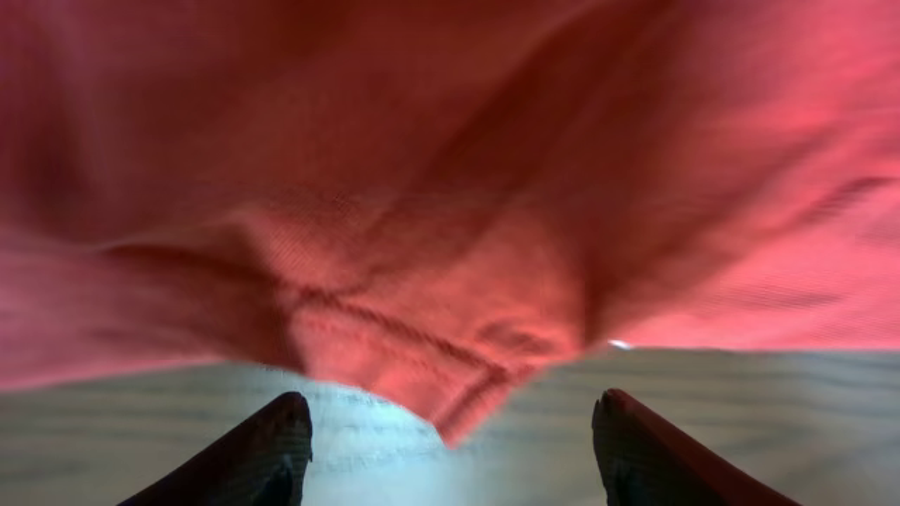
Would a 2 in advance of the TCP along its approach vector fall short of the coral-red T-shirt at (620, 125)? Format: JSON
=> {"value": false}
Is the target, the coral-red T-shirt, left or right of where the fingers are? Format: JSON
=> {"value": "right"}
